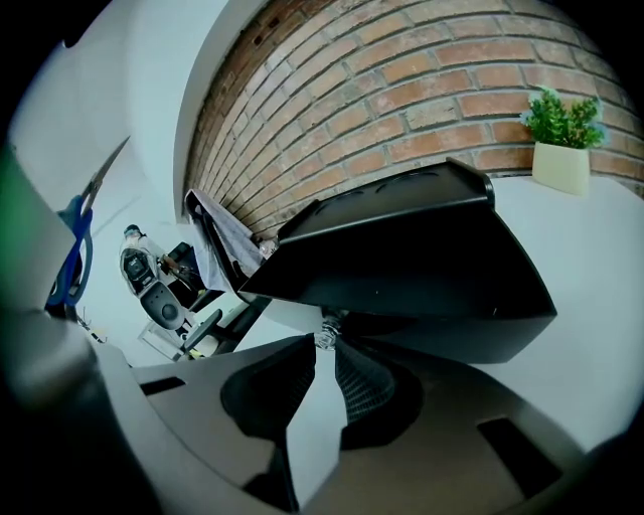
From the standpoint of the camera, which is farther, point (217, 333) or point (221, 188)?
point (221, 188)

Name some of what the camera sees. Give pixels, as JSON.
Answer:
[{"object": "brick wall", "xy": [403, 90]}, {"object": "small potted plant", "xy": [558, 141]}]

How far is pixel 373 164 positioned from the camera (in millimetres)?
360

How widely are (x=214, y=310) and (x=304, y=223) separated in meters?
0.977

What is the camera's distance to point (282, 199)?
2.030 ft

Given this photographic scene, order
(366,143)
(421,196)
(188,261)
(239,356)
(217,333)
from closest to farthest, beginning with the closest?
(239,356) → (421,196) → (366,143) → (217,333) → (188,261)

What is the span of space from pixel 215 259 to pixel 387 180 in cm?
103.5

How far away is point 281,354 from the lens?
0.234 ft

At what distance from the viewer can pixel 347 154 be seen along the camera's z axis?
0.374 m

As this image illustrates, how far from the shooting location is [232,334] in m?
0.687

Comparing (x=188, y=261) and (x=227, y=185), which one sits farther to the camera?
(x=188, y=261)

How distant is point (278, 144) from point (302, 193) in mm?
200

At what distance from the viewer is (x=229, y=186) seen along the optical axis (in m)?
0.743

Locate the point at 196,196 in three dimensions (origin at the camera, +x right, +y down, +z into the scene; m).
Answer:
(-0.647, -0.315, 0.609)

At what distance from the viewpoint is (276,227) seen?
2.565ft

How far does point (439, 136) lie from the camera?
235 millimetres

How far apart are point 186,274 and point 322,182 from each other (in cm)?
255.7

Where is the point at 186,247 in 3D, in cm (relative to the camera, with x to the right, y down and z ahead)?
(-208.1, -15.4, 184.1)
